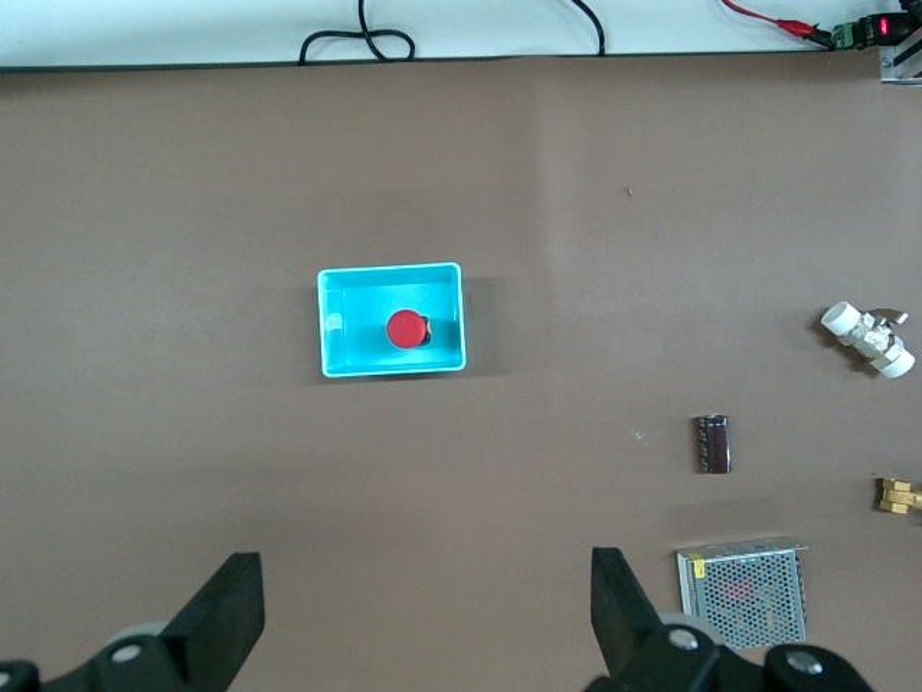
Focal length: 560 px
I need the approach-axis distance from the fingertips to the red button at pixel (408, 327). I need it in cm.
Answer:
39.2 centimetres ahead.
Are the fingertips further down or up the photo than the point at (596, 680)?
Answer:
The fingertips are further up in the photo.
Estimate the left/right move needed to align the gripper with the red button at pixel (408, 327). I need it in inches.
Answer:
1.8 inches to the left, roughly.
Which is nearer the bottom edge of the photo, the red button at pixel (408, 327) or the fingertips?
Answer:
The fingertips are nearer the bottom of the photo than the red button at pixel (408, 327).
